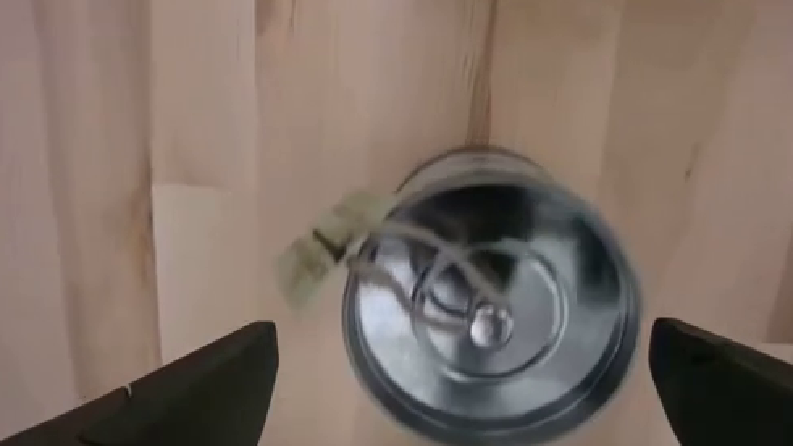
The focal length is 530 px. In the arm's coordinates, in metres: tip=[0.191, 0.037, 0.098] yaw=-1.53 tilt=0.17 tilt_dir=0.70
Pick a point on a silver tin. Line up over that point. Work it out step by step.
Silver tin: pixel (490, 338)
Going straight down, the gripper lands at: (470, 310)
Offset right in the picture ≈ 0.005 m
Offset up in the picture ≈ -0.007 m
Picture right, in the arm's axes = (cos(yaw), sin(yaw)) = (cos(-1.53), sin(-1.53)) = (0.041, -0.999)
Picture up, in the arm's axes = (-sin(yaw), cos(yaw)) = (0.999, 0.041)
Move = offset right × picture right + offset up × picture up = 0.005 × (0.041, -0.999) + (-0.007) × (0.999, 0.041) = (-0.007, -0.005) m
New position = tip + move = (0.191, 0.037) + (-0.007, -0.005) = (0.184, 0.032) m
Length of the move = √((-0.007)² + (-0.005)²) = 0.009 m
Lined up before the move (within 0.02 m)? 0.009 < 0.02, so yes
